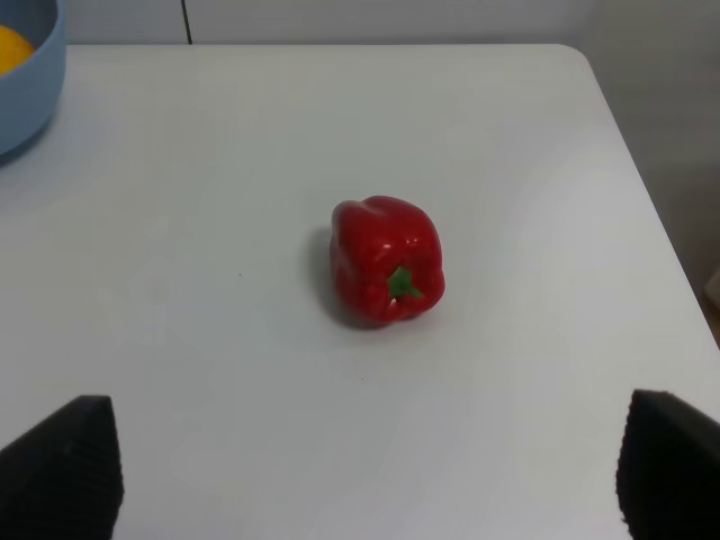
- the pepper range from camera (cm): 42.3
- the pepper lateral offset (cm; use signs: + is right): 1.5
